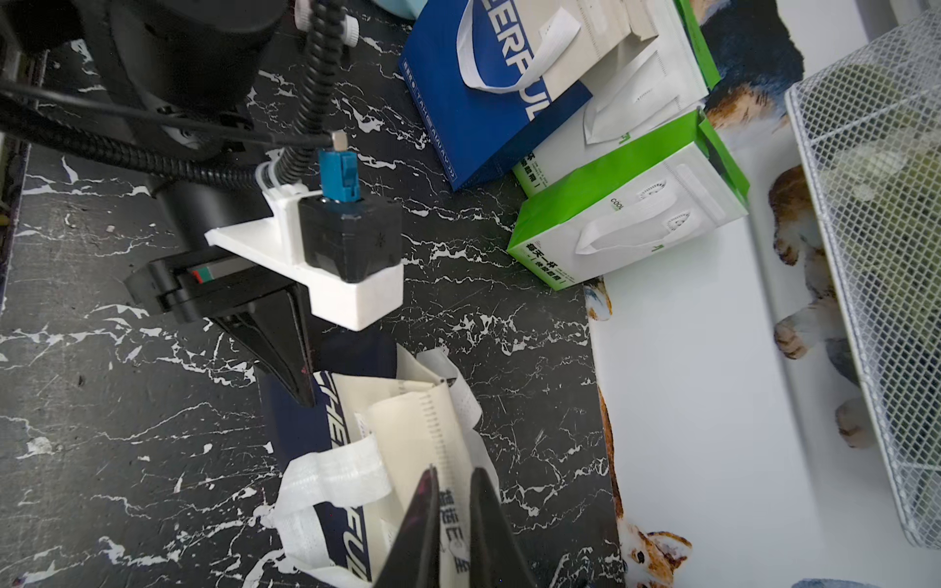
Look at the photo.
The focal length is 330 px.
side offset the bag near (664, 188) (meters) = right by 0.22
tool tip to the bag near (664, 188) along axis (meters) = 0.30
